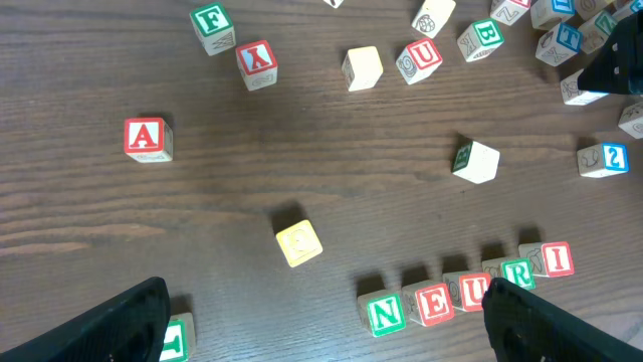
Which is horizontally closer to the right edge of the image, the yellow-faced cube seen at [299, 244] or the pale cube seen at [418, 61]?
the pale cube
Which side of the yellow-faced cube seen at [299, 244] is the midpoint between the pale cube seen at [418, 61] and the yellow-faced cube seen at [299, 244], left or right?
right
